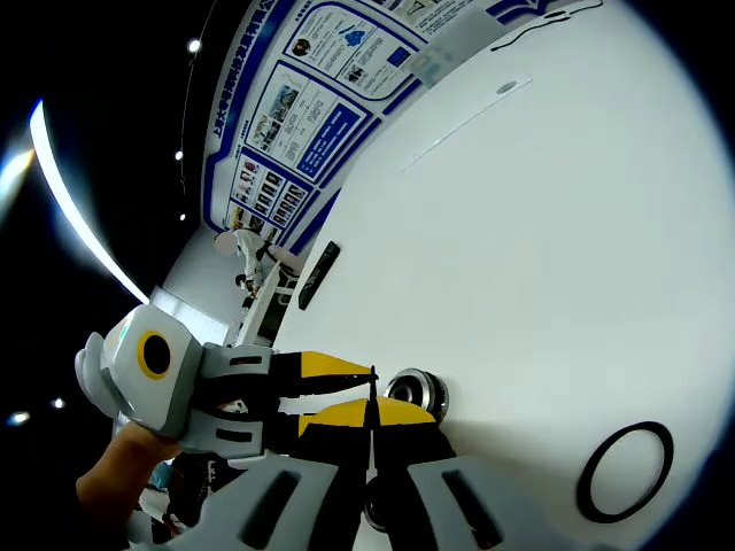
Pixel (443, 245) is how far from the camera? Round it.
It's 21 cm away.
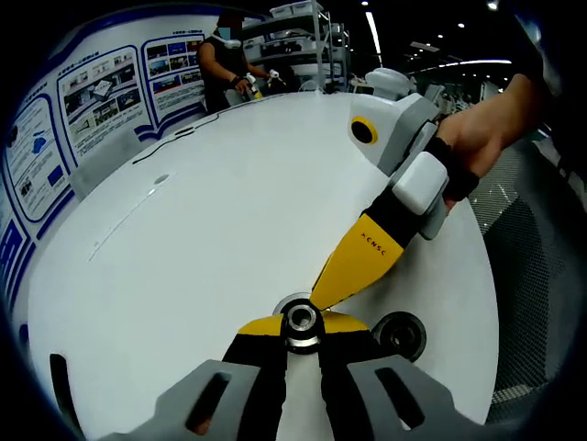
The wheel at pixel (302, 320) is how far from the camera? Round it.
It's 12 cm away.
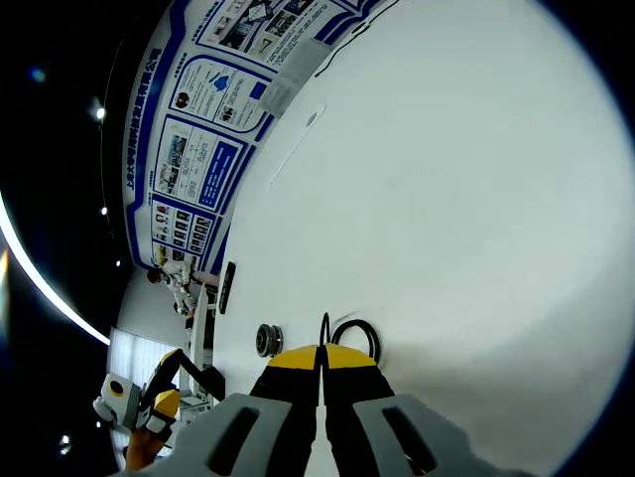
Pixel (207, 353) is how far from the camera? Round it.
It's 230 cm away.
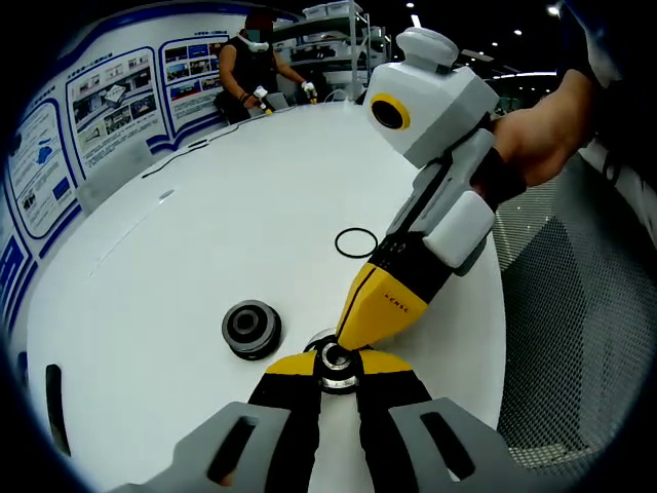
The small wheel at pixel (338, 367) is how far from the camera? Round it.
It's 12 cm away.
